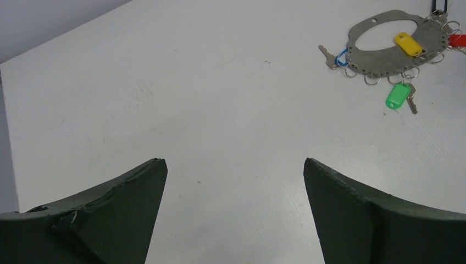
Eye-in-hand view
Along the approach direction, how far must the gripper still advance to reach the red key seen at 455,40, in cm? 26.0 centimetres.
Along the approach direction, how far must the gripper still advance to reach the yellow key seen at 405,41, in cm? 27.1 centimetres.
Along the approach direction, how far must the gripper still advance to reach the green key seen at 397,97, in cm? 18.5 centimetres.
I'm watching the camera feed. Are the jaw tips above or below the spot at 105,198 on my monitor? Above.
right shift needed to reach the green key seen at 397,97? Yes.
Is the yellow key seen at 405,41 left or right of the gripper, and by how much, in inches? Right: 10.6 inches.
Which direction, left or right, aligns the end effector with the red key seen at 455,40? Right.
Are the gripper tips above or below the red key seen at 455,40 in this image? Below.
